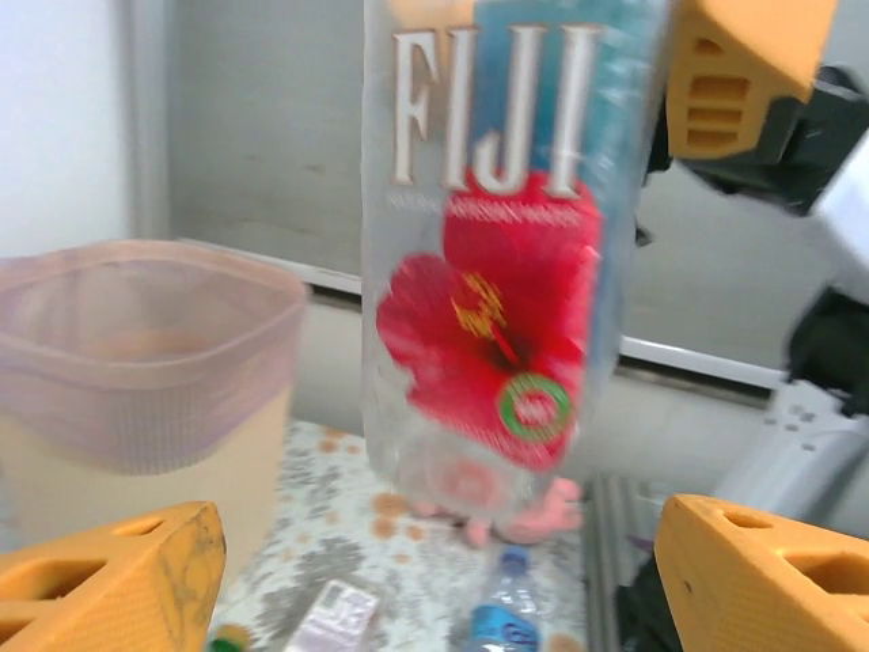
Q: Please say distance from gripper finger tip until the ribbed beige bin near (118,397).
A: From the fingertips, the distance to the ribbed beige bin comes to 34.8cm.
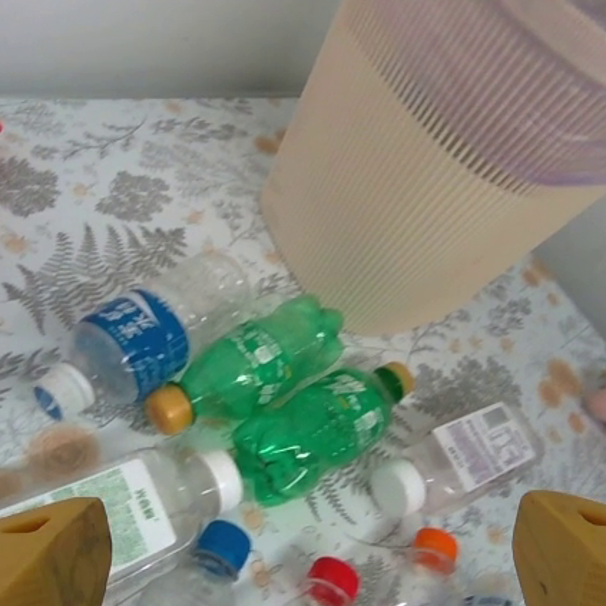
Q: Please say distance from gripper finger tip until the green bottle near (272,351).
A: From the fingertips, the distance to the green bottle near (272,351) comes to 29.1cm.
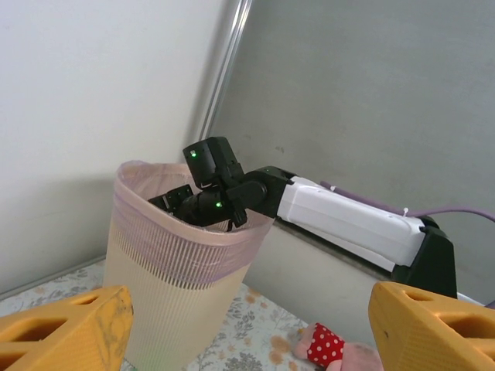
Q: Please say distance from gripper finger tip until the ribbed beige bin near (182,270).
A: From the fingertips, the distance to the ribbed beige bin comes to 35.5cm.
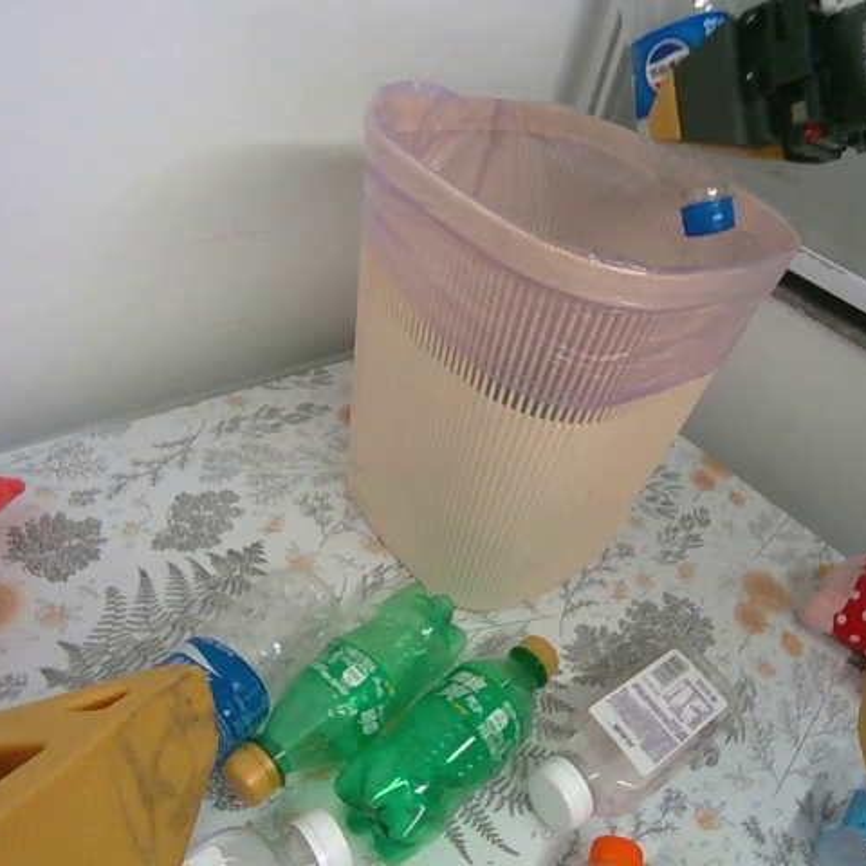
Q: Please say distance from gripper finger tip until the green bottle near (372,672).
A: From the fingertips, the distance to the green bottle near (372,672) comes to 34.3cm.
